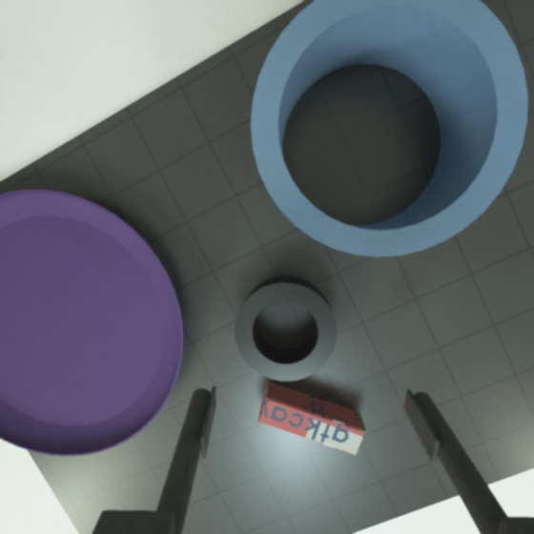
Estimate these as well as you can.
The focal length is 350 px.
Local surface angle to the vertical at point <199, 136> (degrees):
90 deg
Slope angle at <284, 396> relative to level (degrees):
90 deg
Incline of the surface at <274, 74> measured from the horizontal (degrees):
0 deg
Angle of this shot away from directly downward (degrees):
10 deg
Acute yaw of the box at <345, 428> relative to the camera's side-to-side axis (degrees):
18 deg
